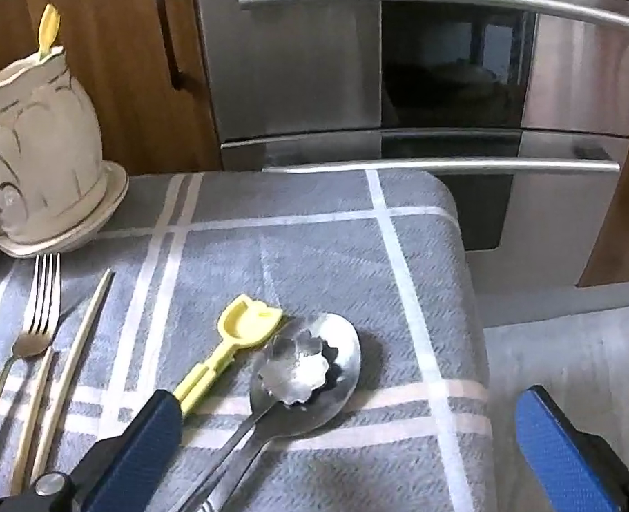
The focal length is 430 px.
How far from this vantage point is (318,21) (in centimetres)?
42.5

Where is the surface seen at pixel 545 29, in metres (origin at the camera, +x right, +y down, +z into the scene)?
(0.278, -0.286, 0.414)

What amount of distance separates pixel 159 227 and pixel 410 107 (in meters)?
0.367

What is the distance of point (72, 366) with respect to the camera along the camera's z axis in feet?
0.572

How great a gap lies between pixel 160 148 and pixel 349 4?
0.296 meters

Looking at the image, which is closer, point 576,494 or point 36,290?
point 576,494

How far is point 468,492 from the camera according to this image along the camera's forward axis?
0.120 m

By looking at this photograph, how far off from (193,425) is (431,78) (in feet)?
1.531

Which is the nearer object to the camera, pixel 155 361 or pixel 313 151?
pixel 155 361

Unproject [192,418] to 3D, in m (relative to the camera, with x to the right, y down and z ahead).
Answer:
(-0.048, 0.063, 0.153)

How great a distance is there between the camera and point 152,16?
1.339 ft

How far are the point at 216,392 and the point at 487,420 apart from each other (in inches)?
4.27

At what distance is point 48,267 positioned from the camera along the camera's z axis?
0.701 feet

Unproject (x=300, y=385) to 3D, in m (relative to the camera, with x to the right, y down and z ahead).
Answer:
(-0.006, 0.048, 0.152)

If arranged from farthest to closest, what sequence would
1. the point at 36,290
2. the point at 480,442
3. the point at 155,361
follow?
the point at 36,290 > the point at 155,361 > the point at 480,442

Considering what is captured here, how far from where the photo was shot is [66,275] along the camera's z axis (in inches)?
8.96

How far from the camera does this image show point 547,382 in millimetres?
689

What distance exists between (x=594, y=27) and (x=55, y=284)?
24.37 inches

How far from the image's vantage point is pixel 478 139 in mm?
520

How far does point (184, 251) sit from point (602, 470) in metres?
0.219

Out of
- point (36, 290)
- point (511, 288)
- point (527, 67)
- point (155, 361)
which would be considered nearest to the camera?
point (155, 361)

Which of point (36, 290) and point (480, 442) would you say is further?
point (36, 290)

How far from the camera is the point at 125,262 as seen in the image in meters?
0.231
